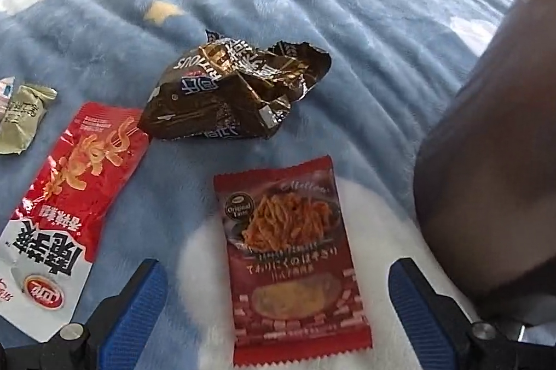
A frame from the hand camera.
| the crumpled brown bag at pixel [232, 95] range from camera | 5.9 inches |
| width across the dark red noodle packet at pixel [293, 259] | 2.0 inches |
